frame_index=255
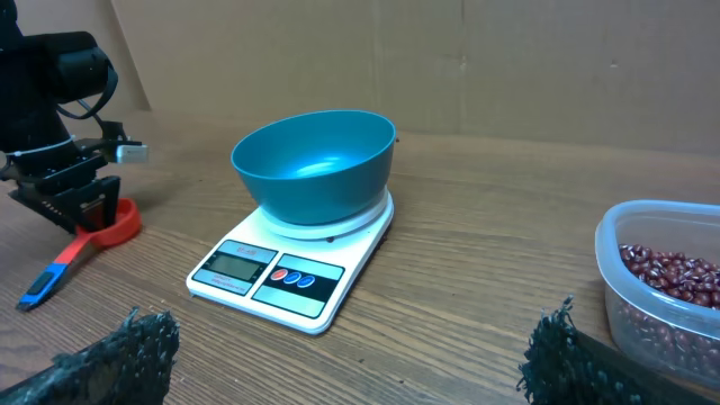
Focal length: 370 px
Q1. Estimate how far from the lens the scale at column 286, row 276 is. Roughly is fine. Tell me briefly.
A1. The scale at column 286, row 276 sits about 329 mm away.

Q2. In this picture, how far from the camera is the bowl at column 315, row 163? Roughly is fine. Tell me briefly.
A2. Somewhere near 454 mm.

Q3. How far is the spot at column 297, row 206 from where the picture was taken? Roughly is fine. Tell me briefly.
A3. 329 mm or so.

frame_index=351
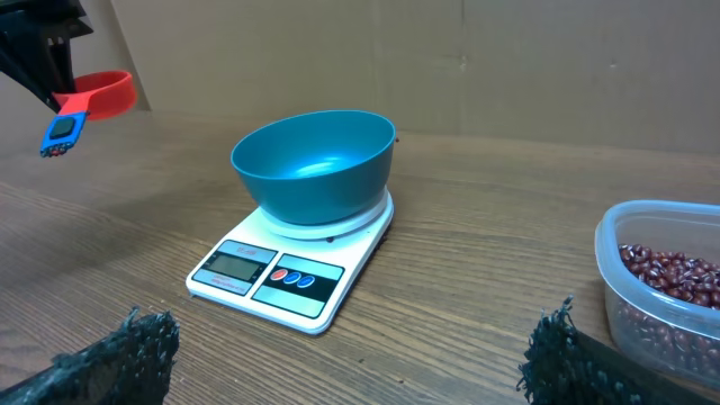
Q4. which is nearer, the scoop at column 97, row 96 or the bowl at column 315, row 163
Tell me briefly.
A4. That's the scoop.

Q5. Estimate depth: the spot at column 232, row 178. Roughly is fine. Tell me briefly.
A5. 564 mm, roughly.

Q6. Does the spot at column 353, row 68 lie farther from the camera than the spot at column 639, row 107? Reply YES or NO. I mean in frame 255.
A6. YES

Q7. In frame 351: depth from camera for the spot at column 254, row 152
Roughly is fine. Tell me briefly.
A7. Close to 406 mm.

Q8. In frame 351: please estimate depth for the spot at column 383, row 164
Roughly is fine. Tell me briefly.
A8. It's roughly 341 mm from the lens.

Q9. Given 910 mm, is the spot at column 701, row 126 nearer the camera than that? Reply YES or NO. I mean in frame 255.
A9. YES

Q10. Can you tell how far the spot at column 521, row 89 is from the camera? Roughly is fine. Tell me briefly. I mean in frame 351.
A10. Looks like 536 mm.

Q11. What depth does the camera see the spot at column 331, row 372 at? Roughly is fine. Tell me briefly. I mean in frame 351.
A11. About 264 mm from the camera.

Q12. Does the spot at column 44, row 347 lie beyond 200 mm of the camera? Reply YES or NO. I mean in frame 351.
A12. YES

